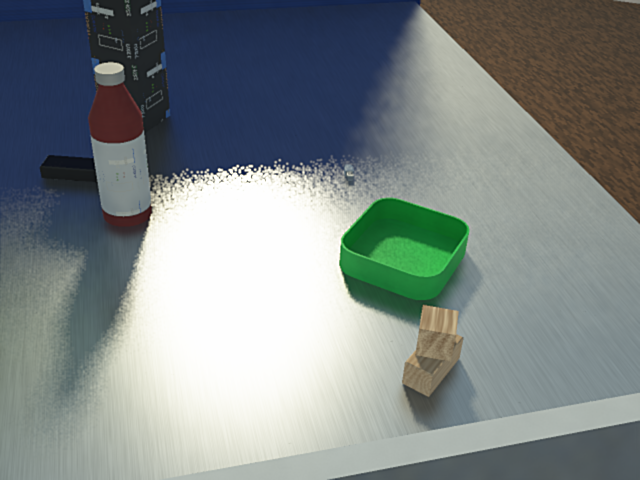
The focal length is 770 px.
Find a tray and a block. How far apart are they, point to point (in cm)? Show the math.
Tray: at (404, 248), depth ~ 89.1 cm
Block: at (437, 333), depth ~ 69.3 cm
Gap in the image plane ~ 7.5 cm
Depth gap = 89.1 - 69.3 = 19.8 cm
Distance = sqrt(gap in the image plane**2 + depth gap**2) = sqrt(7.5**2 + 19.8**2) = 21.2 cm
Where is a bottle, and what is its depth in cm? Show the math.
Pixel: (119, 150)
Edges: (107, 63), (130, 225)
Size in pixels = sqrt((130 - 107)**2 + (225 - 63)**2) = 164 px
Actual size ~ 19.0 cm
Distance from the camera = focal length * actual size / size in pixels = 770 * 19.0 / 164 = 89.2 cm
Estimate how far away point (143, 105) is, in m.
1.070
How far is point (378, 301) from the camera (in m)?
0.818
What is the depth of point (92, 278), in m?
0.830
